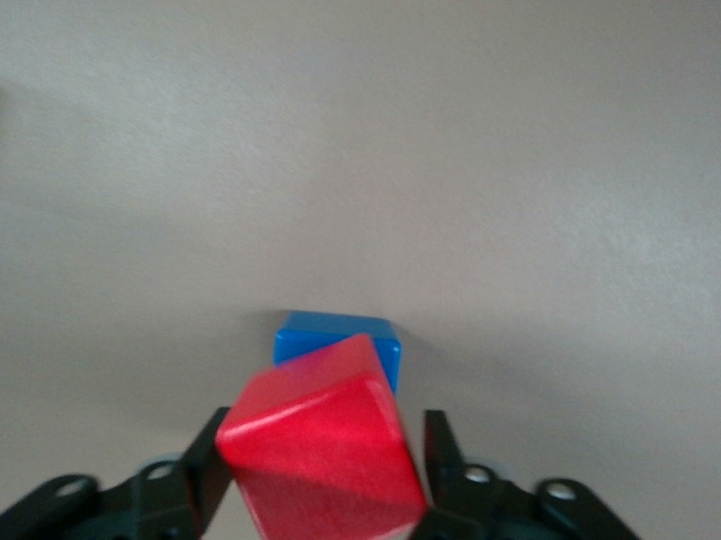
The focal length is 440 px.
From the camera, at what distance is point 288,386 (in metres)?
0.14

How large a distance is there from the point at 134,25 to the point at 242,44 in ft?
0.16

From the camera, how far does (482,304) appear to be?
21.6 cm

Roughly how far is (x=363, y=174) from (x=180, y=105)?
0.09 m

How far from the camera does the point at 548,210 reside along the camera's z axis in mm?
214

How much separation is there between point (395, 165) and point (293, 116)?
53 mm

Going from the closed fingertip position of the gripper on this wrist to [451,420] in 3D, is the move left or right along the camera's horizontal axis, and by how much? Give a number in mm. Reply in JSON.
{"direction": "right", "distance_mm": 55}

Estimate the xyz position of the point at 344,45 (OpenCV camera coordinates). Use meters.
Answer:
(-0.009, -0.106, 0.203)

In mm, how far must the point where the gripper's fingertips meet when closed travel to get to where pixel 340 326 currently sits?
43

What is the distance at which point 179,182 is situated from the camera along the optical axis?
0.666 feet

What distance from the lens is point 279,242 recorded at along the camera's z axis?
8.17 inches

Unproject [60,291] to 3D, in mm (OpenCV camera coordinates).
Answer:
(-143, 9, 203)

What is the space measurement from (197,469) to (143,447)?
116 mm

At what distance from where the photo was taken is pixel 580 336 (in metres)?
0.22

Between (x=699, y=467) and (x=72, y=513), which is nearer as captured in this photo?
(x=72, y=513)

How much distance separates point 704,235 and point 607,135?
0.07 meters

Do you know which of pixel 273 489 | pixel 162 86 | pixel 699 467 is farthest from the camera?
pixel 699 467

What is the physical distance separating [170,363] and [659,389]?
0.813 feet

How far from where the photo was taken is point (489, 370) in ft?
0.72

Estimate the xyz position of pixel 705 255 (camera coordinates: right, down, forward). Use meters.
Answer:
(0.175, -0.008, 0.220)

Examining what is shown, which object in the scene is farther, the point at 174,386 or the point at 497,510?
the point at 174,386

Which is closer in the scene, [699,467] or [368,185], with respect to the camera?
[368,185]

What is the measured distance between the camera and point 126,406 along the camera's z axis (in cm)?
20.9

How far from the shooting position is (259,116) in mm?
203

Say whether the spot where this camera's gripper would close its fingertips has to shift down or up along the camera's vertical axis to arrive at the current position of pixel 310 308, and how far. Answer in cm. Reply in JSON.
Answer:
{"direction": "up", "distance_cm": 4.2}

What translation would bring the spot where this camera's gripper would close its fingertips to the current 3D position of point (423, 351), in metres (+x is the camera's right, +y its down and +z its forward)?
(0.040, -0.020, 0.052)

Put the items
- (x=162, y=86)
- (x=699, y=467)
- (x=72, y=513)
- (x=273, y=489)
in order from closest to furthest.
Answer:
(x=72, y=513), (x=273, y=489), (x=162, y=86), (x=699, y=467)
